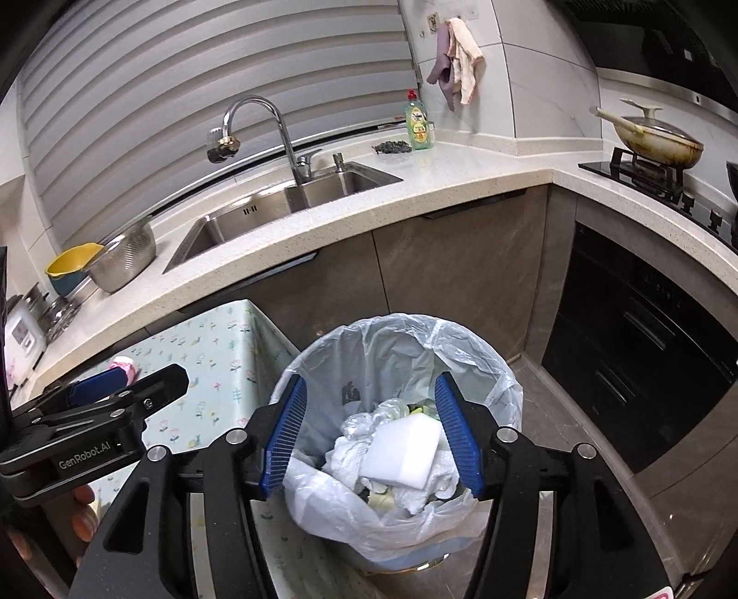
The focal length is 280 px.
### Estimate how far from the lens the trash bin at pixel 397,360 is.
About 38.8 centimeters.

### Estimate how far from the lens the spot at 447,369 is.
About 34.0 centimeters.

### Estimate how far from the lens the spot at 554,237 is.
About 66.6 centimeters.

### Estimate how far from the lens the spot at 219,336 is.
About 39.7 centimeters.

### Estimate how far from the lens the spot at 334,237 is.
About 48.8 centimeters.

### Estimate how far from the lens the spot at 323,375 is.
About 35.2 centimeters.

